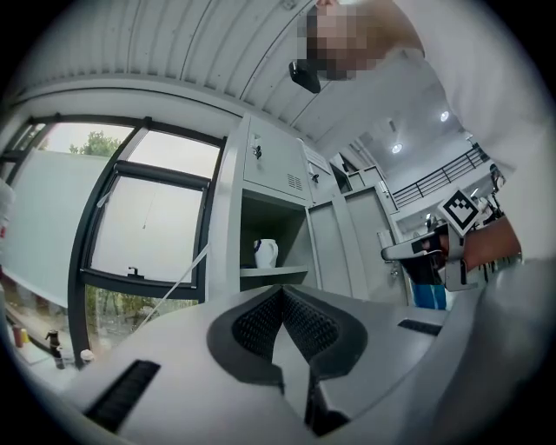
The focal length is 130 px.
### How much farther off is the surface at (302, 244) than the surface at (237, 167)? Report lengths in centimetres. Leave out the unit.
11.9

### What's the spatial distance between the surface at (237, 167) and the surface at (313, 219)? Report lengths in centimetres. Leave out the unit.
31.0

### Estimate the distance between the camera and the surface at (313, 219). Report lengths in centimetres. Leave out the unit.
46.7

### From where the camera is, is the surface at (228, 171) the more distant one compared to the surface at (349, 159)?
No

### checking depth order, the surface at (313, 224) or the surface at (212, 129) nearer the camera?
surface at (313, 224)

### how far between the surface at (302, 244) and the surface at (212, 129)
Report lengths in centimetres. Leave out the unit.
152.4

